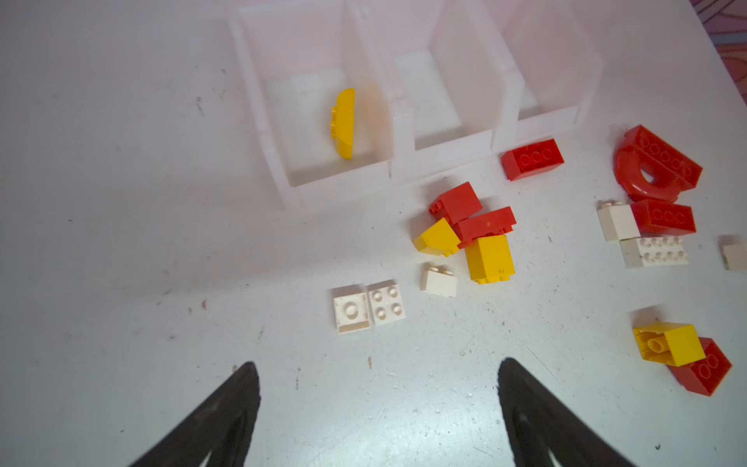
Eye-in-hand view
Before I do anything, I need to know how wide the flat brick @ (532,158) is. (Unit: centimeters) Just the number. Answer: 3.5
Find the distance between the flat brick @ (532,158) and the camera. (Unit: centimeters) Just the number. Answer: 31.1
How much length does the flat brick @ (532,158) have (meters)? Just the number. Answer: 0.071
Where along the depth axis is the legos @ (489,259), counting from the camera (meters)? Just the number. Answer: 0.264
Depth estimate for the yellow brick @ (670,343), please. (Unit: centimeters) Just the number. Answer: 27.0
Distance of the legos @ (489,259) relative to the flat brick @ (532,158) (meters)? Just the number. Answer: 0.137
